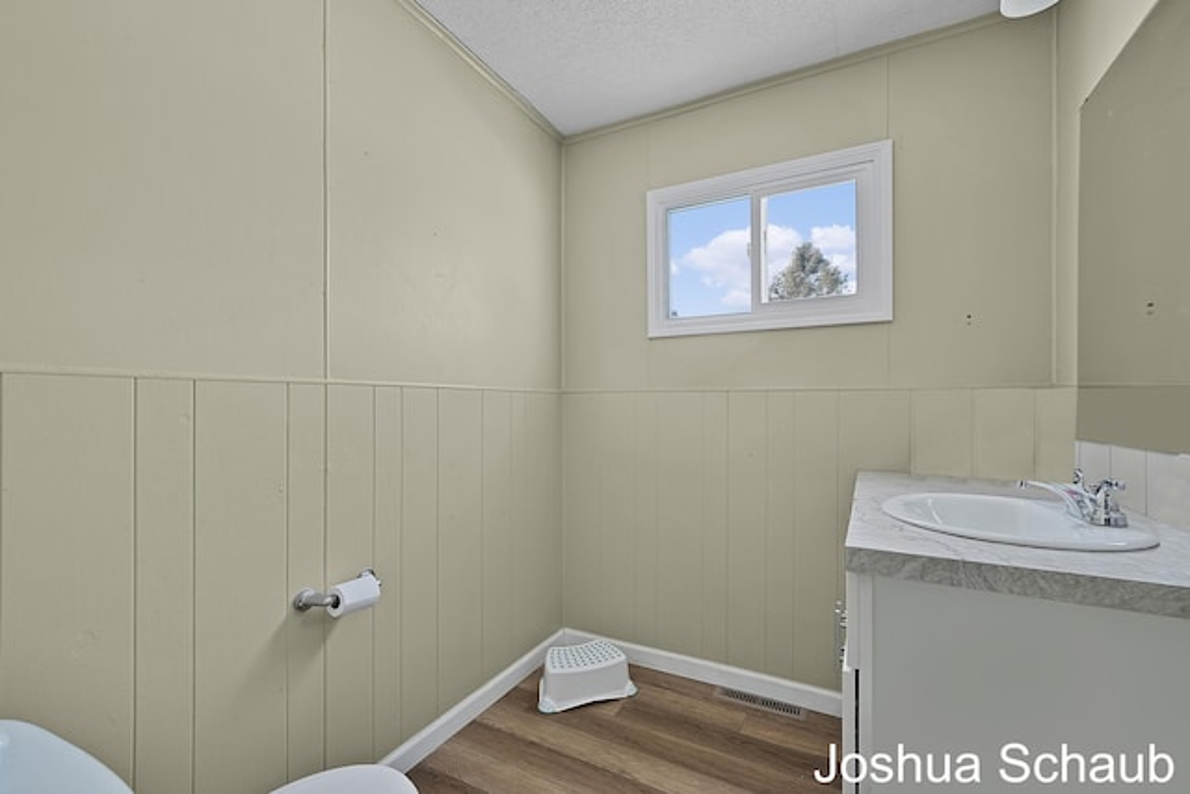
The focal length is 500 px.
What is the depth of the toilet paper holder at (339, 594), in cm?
129.7
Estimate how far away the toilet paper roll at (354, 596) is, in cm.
131.2
